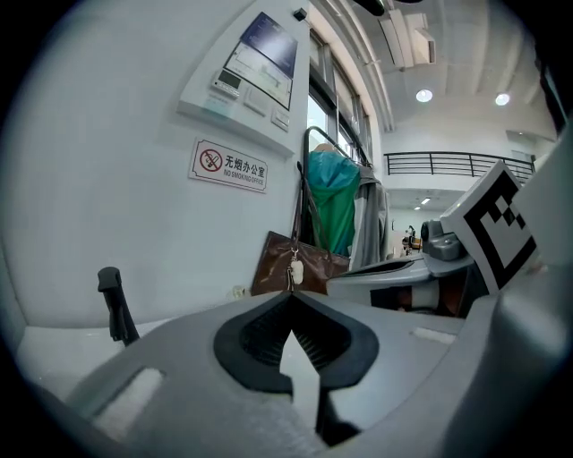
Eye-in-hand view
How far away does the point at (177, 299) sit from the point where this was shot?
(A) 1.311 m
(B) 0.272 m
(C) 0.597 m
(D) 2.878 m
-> (B)
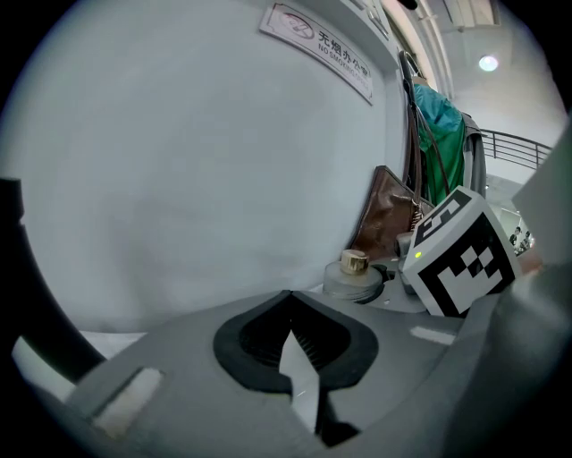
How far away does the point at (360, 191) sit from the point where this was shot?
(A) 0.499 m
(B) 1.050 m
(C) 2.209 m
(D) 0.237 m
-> (D)
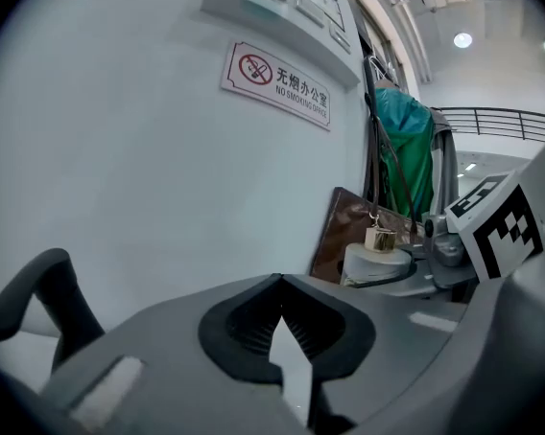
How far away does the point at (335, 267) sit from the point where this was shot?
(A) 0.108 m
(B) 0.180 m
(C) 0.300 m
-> (C)
